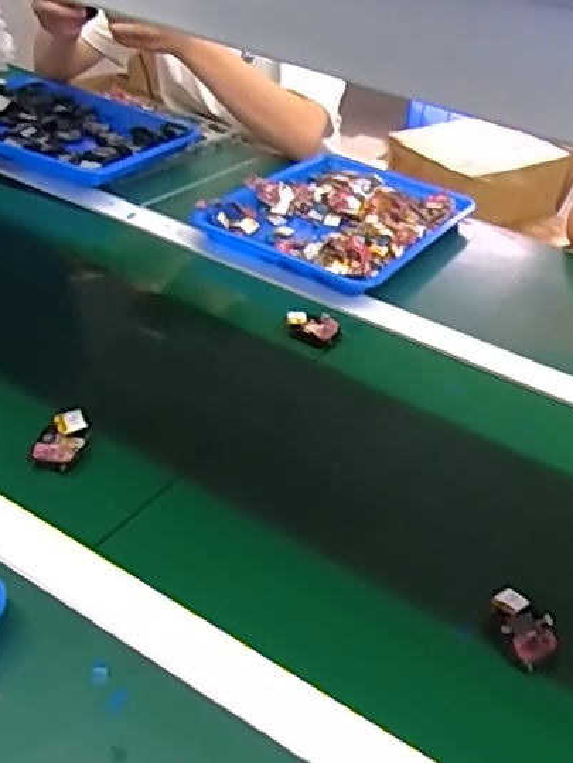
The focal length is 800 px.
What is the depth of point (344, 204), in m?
0.995
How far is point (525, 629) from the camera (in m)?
0.538
